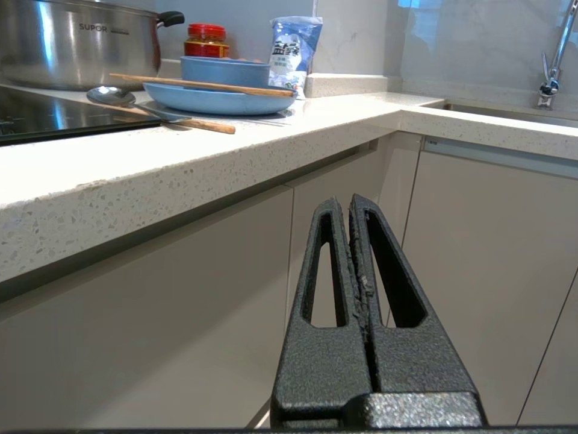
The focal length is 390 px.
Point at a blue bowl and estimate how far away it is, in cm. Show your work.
Position in the image: (225, 71)
Edge pixels: (181, 67), (268, 75)
Size in the image = sqrt((268 - 181)^2 + (75 - 67)^2) = 87 px
Real size: about 11.3 cm
Distance from the camera = focal length * real size / size in the image = 390 * 11.3 / 87 = 50.7 cm
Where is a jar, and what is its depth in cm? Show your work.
Position in the image: (203, 46)
Edge pixels: (187, 38), (225, 41)
Size in the image = sqrt((225 - 187)^2 + (41 - 38)^2) = 38 px
Real size: about 7.8 cm
Distance from the camera = focal length * real size / size in the image = 390 * 7.8 / 38 = 80.1 cm
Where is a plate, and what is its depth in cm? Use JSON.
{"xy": [182, 98], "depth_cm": 47.9}
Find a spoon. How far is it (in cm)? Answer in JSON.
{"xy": [107, 95], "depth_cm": 49.1}
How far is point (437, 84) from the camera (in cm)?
130.6
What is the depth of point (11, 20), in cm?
57.4
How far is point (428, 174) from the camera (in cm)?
79.5
